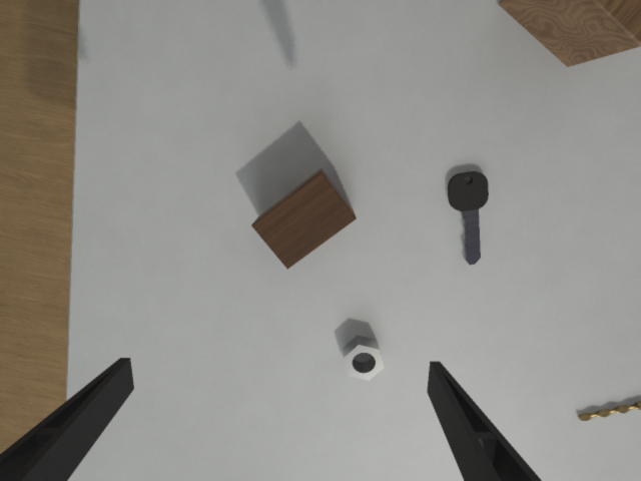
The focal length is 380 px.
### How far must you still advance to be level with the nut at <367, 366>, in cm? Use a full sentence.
For the fingertips to be even with the nut at <367, 366>, the arm must advance 8.8 cm.

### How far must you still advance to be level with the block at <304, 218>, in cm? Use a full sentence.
For the fingertips to be even with the block at <304, 218>, the arm must advance 7.2 cm.

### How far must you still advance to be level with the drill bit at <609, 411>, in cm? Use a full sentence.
For the fingertips to be even with the drill bit at <609, 411>, the arm must advance 8.8 cm.

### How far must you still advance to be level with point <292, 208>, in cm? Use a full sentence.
For the fingertips to be even with point <292, 208>, the arm must advance 7.2 cm.

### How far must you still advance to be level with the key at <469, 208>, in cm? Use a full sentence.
For the fingertips to be even with the key at <469, 208>, the arm must advance 8.8 cm.

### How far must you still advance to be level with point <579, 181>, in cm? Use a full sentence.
For the fingertips to be even with point <579, 181>, the arm must advance 9.0 cm.

